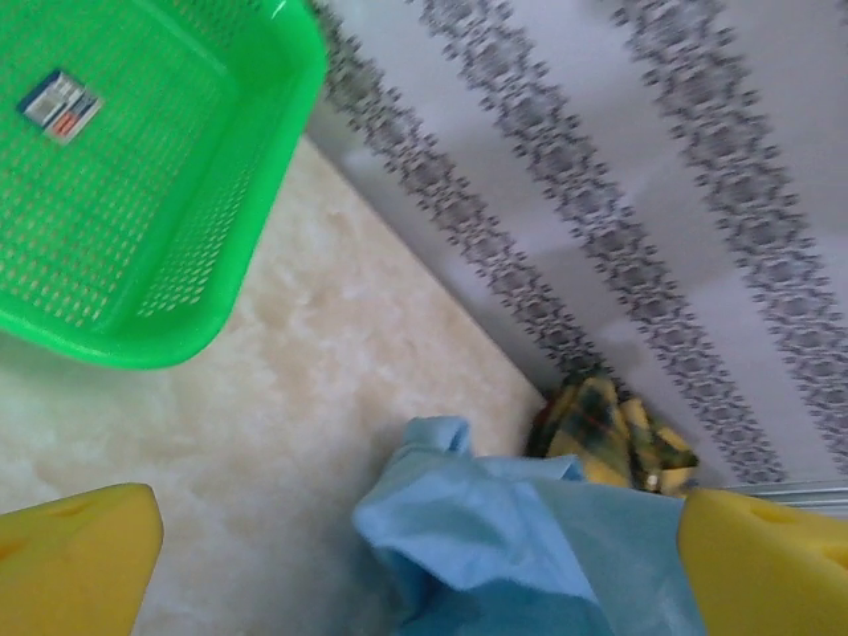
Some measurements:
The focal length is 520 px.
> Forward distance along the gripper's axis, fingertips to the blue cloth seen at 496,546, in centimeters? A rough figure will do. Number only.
17
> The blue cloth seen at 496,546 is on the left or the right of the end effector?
right
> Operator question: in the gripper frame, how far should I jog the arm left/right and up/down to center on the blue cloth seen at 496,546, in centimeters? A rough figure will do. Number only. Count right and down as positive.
5, 21
